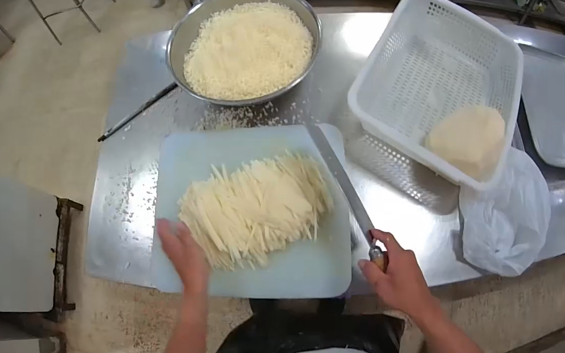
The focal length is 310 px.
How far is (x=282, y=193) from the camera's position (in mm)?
558

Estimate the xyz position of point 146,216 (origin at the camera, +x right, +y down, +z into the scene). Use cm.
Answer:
(-30.1, 9.4, 64.7)

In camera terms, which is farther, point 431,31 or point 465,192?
point 431,31

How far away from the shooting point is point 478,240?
0.518 meters

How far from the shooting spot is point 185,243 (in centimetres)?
50.9

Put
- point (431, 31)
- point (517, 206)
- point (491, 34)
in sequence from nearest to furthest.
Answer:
1. point (517, 206)
2. point (491, 34)
3. point (431, 31)

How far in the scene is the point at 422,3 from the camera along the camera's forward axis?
63.6 cm

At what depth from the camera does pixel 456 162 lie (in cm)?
48.8

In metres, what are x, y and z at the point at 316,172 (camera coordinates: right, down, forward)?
(0.066, -0.008, 0.597)

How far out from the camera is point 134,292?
4.642ft

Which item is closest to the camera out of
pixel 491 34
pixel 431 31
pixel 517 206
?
pixel 517 206

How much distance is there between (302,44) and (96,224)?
2.129 ft

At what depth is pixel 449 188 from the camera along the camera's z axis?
603mm

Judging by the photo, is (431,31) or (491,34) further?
(431,31)

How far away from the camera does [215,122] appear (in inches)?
27.41

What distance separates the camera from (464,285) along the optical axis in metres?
1.300

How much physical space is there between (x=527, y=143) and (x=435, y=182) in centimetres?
27.6

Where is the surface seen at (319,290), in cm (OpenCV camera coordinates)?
(7.1, 21.0, 54.7)

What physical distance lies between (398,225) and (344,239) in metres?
0.118

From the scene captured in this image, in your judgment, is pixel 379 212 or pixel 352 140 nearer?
pixel 379 212

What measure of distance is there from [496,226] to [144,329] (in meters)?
1.543

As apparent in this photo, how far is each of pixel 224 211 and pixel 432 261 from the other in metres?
0.421

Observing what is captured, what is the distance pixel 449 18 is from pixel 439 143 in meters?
0.381
